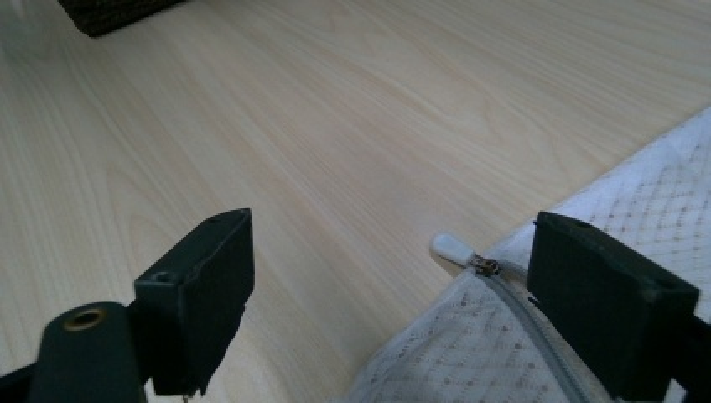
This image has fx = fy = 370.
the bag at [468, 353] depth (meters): 0.13
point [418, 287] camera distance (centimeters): 15
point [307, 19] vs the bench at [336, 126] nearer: bench at [336, 126]
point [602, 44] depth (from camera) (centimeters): 22
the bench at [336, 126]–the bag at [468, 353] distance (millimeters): 130
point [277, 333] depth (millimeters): 141
